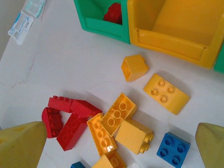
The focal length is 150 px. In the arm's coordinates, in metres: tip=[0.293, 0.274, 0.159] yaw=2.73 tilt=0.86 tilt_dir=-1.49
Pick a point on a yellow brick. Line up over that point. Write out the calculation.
Yellow brick: at (166, 93)
Going straight down, the gripper lands at: (168, 122)
Error right in the picture ≈ 0.002 m
Error up in the picture ≈ 0.039 m
Picture right, in the arm's axes = (cos(yaw), sin(yaw)) = (cos(2.73), sin(2.73)) = (-0.916, 0.400)
Picture up, in the arm's axes = (-sin(yaw), cos(yaw)) = (-0.400, -0.916)
Move = error right × picture right + error up × picture up = 0.002 × (-0.916, 0.400) + 0.039 × (-0.400, -0.916) = (-0.017, -0.035) m
Target = tip + move = (0.293, 0.274) + (-0.017, -0.035) = (0.276, 0.239) m
Distance to move = √((-0.017)² + (-0.035)²) = 0.039 m
Already lined up (within 0.02 m)? 0.039 ≥ 0.02, so no
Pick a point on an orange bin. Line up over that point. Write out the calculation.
Orange bin: at (177, 48)
Going straight down, the gripper lands at: (168, 122)
Error right in the picture ≈ 0.026 m
Error up in the picture ≈ 0.092 m
Picture right, in the arm's axes = (cos(yaw), sin(yaw)) = (cos(2.73), sin(2.73)) = (-0.916, 0.400)
Picture up, in the arm's axes = (-sin(yaw), cos(yaw)) = (-0.400, -0.916)
Move = error right × picture right + error up × picture up = 0.026 × (-0.916, 0.400) + 0.092 × (-0.400, -0.916) = (-0.061, -0.074) m
Target = tip + move = (0.293, 0.274) + (-0.061, -0.074) = (0.232, 0.200) m
Distance to move = √((-0.061)² + (-0.074)²) = 0.096 m
Already lined up (within 0.02 m)? 0.096 ≥ 0.02, so no
